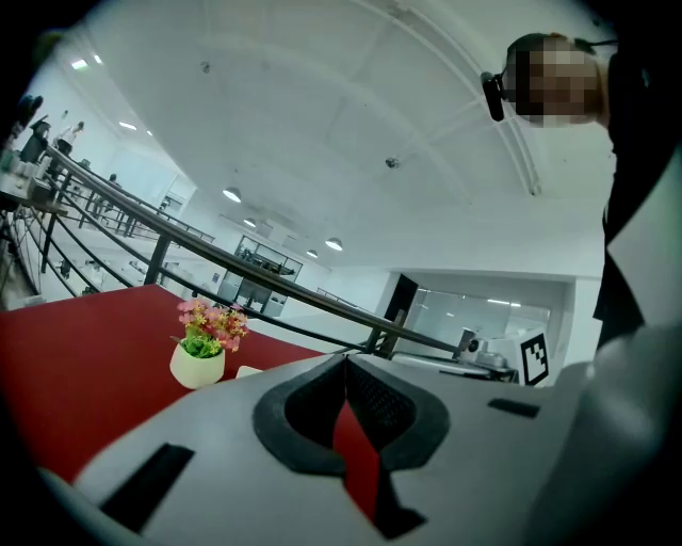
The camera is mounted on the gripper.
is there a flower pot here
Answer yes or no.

Yes

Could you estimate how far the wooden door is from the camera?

No wooden door in view, so I can't say.

